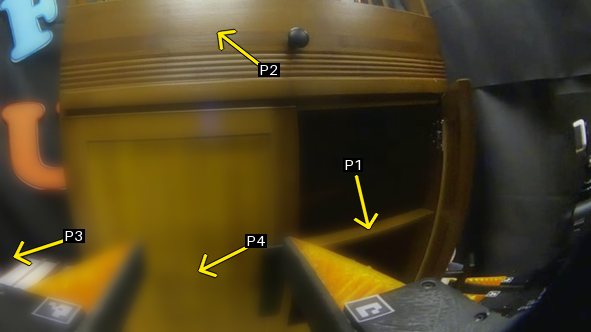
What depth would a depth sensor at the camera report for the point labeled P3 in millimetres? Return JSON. {"result_mm": 470}
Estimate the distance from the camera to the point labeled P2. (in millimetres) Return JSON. {"result_mm": 246}
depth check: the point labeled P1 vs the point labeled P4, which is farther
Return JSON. {"result": "point labeled P1"}
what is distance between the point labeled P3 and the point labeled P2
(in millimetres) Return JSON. {"result_mm": 940}
